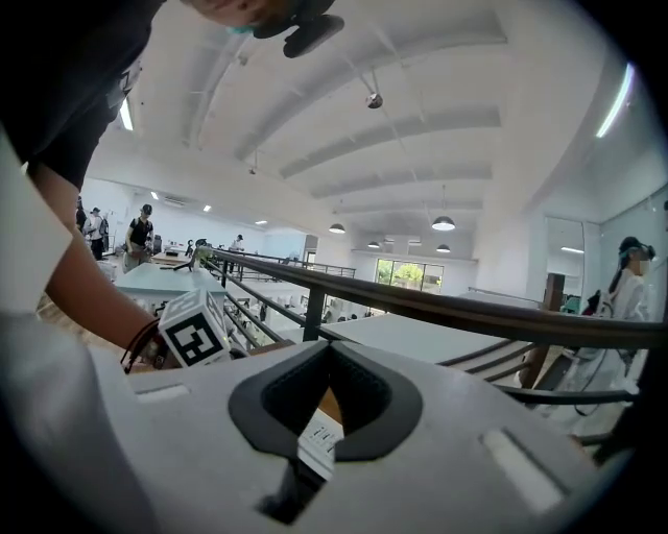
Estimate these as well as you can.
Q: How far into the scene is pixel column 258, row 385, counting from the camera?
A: Approximately 6.1 cm
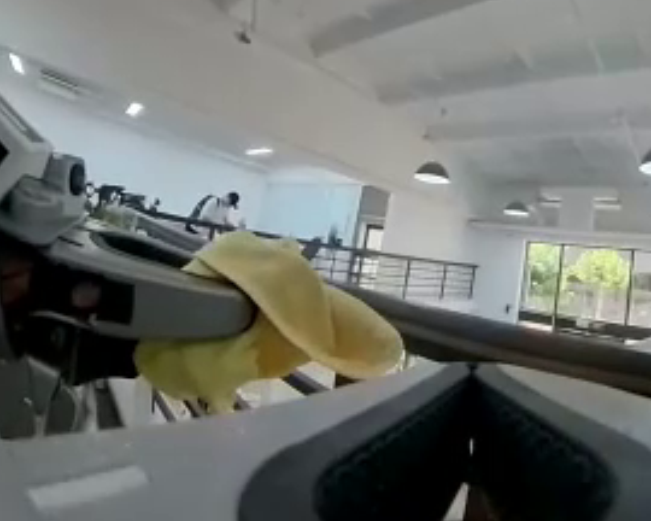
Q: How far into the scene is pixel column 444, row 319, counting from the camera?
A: Approximately 54.9 cm
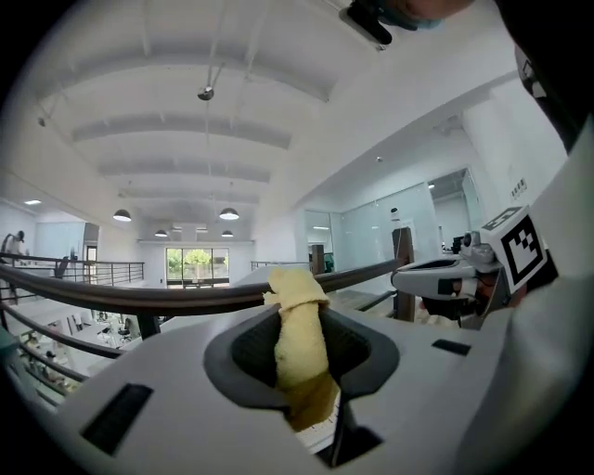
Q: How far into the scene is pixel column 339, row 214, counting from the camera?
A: Approximately 416.7 cm
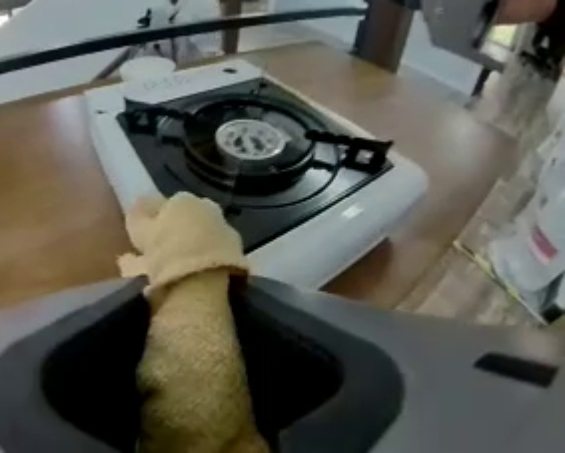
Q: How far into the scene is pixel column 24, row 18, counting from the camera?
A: Approximately 108.1 cm
